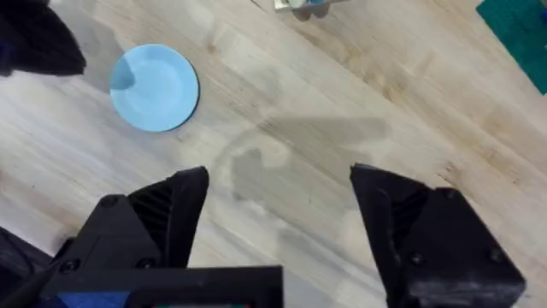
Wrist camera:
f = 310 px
[request] Tell me if the blue plate is wider than 2 in. Return a boolean.
[reply] true
[request] please estimate depth for the blue plate
[reply] The camera is separated from the blue plate by 16.4 in.
